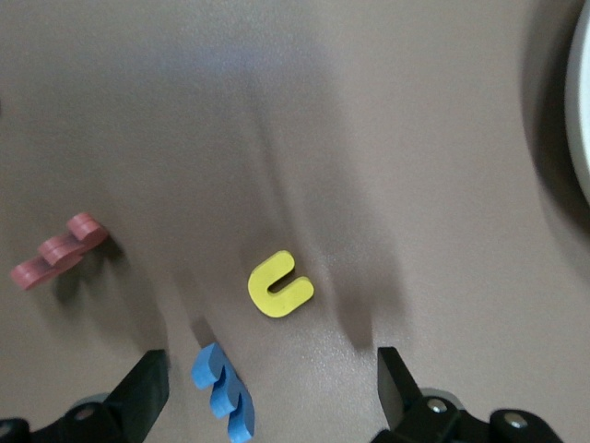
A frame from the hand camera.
<question>hmm, the small blue letter at column 222, row 399... left of my hand or right?</question>
<answer>left</answer>
<question>To center the gripper on the red letter at column 58, row 251, go left or right?</question>
<answer>left</answer>
<question>To center the yellow curved letter at column 263, row 293 on the gripper's axis, what sideways and vertical motion is required?</question>
<answer>3 mm to the left / 32 mm up</answer>
